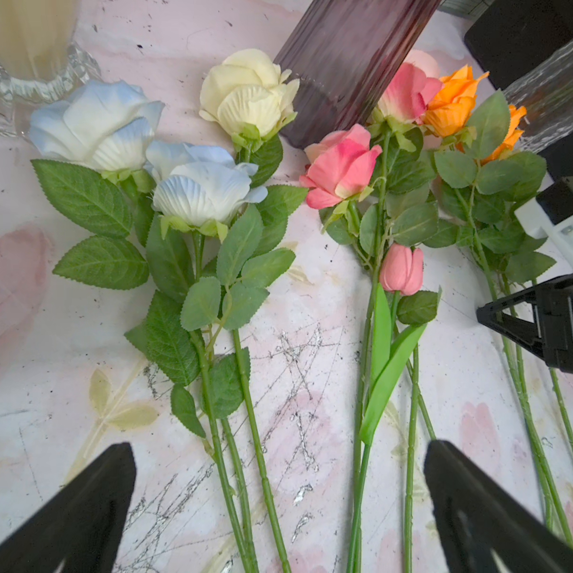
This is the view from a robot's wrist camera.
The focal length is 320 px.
<question>on the wrist cam picture how far up or down is the pale-blue roses at pixel column 174, row 173 from where the fingers aim
No need to be exact.</question>
<answer>0.05 m up</answer>
<question>What's the along-axis gap between the gripper tips and the pale-blue roses at pixel column 174, row 173? No need to be exact.</question>
<answer>0.14 m</answer>
<question>In this picture, the pale-blue roses at pixel column 174, row 173 is left of the gripper or right?</question>
<answer>left</answer>
